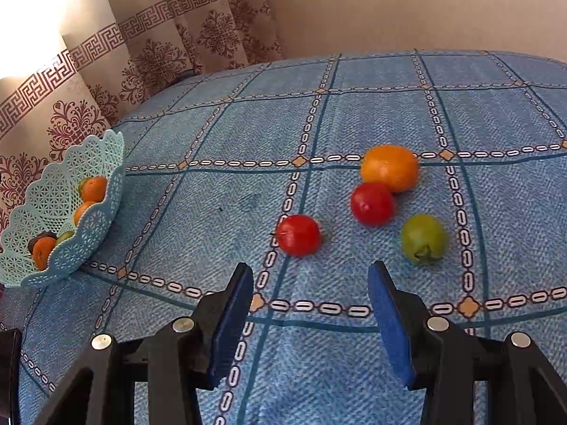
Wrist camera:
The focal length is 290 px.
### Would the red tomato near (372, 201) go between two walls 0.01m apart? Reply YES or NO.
NO

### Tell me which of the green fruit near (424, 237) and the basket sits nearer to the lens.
The green fruit

